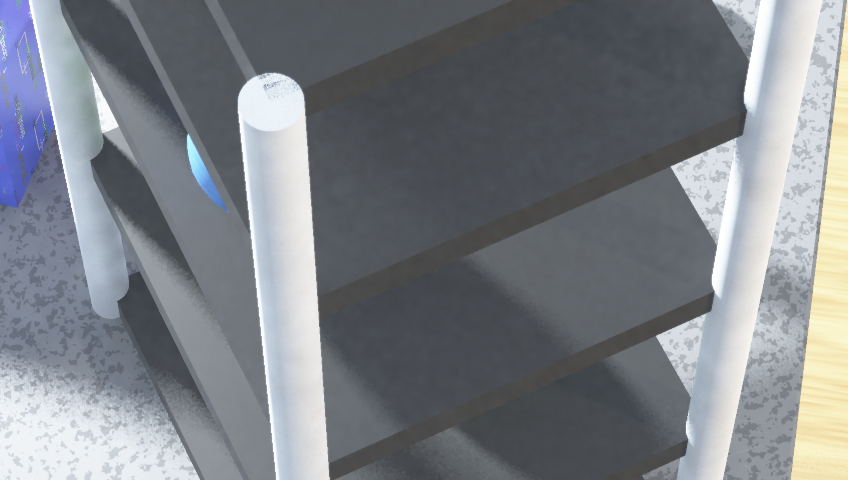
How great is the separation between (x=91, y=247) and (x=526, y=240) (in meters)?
0.319

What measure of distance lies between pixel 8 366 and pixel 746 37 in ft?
1.325

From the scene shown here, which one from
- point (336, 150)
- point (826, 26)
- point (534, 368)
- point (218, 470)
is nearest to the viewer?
point (336, 150)

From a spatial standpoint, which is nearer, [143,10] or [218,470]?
[143,10]

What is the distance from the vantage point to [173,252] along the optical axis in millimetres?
1452

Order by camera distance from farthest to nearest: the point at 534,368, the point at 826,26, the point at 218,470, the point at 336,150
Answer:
the point at 826,26, the point at 218,470, the point at 534,368, the point at 336,150

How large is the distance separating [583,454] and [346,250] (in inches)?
12.05

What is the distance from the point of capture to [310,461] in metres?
1.216

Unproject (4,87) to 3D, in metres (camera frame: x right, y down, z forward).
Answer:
(-0.195, -0.071, 1.559)

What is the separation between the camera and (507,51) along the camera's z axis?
3.825 feet

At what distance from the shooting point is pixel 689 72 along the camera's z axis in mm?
1162

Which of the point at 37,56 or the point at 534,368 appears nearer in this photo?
the point at 534,368

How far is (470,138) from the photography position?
1.151 metres

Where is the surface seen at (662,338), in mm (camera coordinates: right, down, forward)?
(115, 47, 1612)

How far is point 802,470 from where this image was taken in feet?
7.605

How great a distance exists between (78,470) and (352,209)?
0.479 meters

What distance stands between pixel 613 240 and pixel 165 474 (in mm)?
364

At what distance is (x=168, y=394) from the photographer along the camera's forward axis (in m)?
1.580

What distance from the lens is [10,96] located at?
157.3 cm

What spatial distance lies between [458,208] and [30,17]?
0.480 m

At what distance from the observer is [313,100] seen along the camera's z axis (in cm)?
100.4

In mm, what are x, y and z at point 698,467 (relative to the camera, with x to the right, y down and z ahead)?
(117, 97, 1429)
